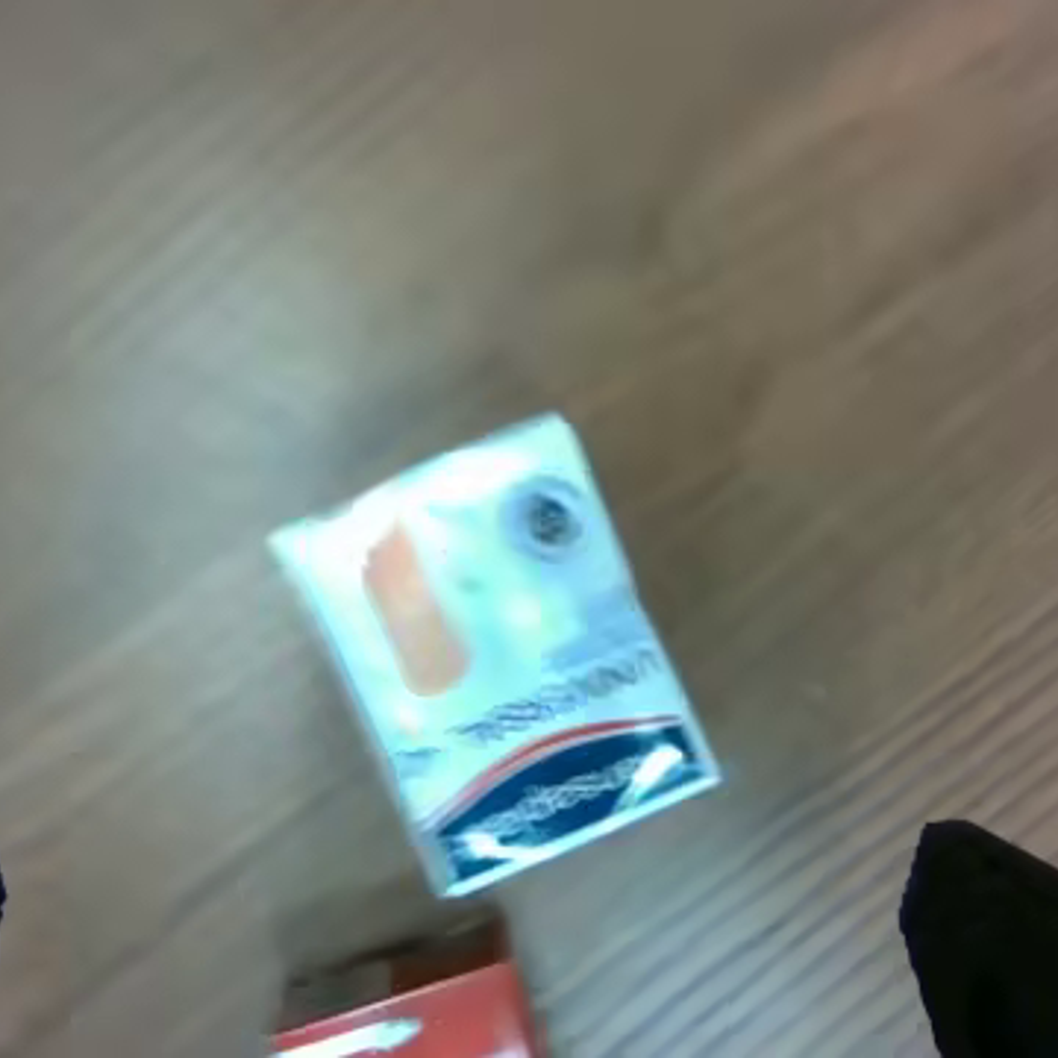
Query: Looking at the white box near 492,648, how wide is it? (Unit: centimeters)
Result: 7.8 centimeters
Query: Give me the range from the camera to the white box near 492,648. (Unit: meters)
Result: 0.247 meters
